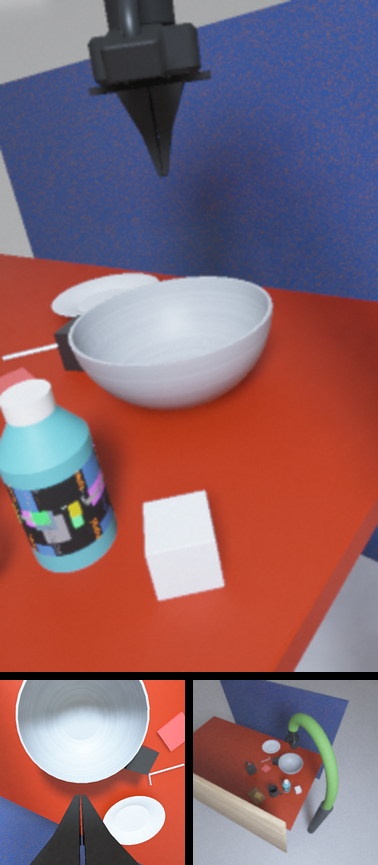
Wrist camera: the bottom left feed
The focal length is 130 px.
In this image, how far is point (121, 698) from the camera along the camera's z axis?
0.223 metres

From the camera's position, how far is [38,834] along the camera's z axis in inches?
23.87

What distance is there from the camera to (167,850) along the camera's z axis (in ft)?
1.548

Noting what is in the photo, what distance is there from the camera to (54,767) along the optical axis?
9.16 inches

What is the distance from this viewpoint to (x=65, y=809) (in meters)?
0.351

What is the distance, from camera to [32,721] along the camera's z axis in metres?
0.208

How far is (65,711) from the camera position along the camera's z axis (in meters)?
0.244

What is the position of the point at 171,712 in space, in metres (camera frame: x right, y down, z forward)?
(0.159, -0.123, 0.280)

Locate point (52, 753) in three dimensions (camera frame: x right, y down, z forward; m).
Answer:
(-0.077, -0.037, 0.245)

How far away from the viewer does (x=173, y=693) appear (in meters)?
0.264

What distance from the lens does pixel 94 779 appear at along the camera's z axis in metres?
0.234
